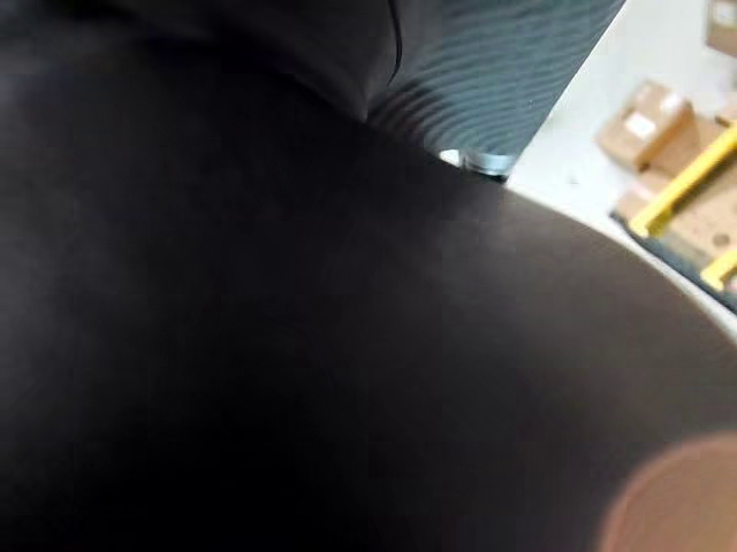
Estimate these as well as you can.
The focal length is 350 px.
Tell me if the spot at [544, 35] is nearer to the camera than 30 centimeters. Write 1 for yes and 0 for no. 1
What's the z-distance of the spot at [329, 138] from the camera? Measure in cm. 7.3 centimeters
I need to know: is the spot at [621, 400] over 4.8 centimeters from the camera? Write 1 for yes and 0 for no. 1
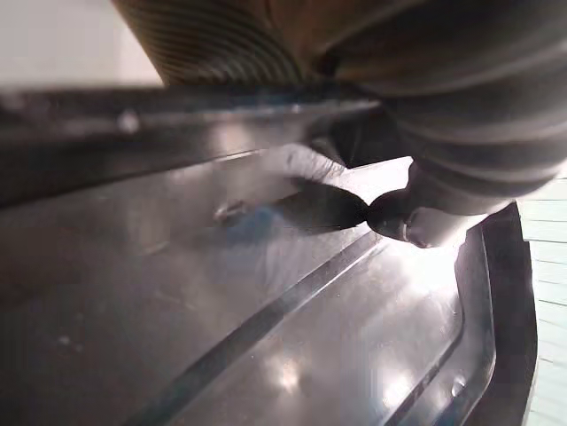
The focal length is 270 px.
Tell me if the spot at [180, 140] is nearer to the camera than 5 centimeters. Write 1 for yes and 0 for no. 0
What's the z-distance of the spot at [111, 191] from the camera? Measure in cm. 8.3 centimeters
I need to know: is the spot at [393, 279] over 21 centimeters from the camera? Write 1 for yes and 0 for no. 0
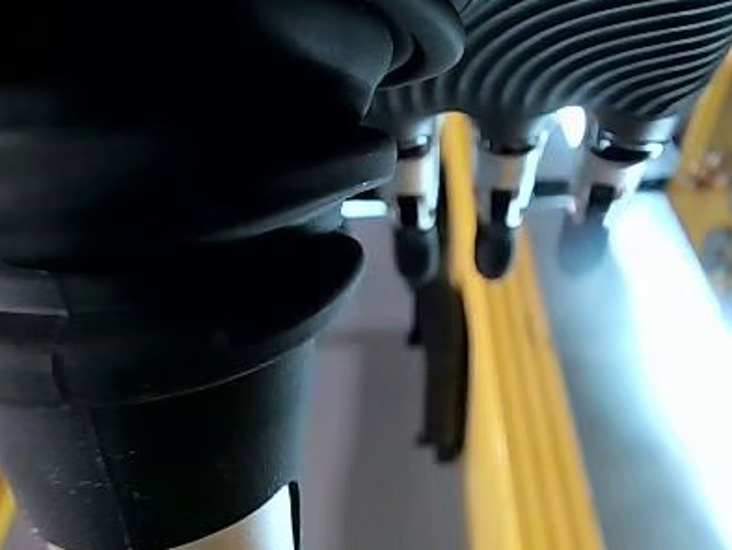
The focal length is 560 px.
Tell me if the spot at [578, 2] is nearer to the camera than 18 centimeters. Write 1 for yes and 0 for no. 1
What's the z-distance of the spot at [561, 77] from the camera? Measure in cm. 9.9 centimeters
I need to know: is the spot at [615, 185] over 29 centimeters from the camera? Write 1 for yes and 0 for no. 0
